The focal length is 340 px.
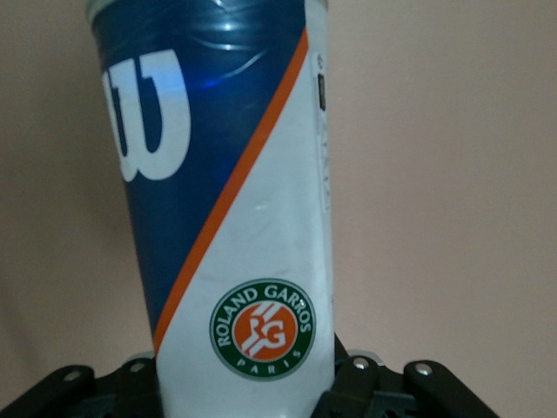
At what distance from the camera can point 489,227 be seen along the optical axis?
0.772ft

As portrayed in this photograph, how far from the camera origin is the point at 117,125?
88mm

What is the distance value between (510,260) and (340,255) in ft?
0.41

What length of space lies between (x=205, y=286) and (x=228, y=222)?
0.02 m

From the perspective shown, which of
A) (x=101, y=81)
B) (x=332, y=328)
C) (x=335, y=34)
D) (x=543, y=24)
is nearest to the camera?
(x=332, y=328)

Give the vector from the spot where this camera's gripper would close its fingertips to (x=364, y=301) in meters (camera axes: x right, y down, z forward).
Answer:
(0.066, 0.000, 0.057)

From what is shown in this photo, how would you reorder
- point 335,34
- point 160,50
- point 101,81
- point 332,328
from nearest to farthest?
1. point 160,50
2. point 332,328
3. point 101,81
4. point 335,34

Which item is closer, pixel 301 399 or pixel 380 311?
pixel 301 399

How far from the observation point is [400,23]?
0.769 feet

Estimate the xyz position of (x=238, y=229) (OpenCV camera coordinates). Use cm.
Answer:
(-1.0, 0.5, 8.5)

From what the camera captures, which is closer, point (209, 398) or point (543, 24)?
point (209, 398)

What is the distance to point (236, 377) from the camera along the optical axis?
92 mm

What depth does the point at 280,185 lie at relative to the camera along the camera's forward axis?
3.37 inches

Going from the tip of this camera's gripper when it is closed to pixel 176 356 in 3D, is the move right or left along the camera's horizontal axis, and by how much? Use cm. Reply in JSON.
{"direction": "left", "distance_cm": 1.8}

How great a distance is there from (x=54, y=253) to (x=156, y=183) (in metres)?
0.16

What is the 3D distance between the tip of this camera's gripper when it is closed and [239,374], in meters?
0.07

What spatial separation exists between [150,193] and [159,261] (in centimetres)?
1.8

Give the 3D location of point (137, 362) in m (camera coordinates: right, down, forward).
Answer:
(-0.050, 0.053, 0.117)

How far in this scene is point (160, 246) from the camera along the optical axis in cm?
8.8

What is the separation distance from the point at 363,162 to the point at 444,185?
6.0 cm

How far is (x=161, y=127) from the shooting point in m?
0.08

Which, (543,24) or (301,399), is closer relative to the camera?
(301,399)

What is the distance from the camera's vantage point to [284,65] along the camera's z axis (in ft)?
0.27

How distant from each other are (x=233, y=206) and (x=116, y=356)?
0.17 metres

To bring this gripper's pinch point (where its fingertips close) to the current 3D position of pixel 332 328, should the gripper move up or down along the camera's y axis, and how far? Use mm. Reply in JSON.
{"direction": "up", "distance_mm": 24}

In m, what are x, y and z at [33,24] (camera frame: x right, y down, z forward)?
(-0.149, -0.112, 0.201)

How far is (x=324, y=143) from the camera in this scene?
0.305 feet
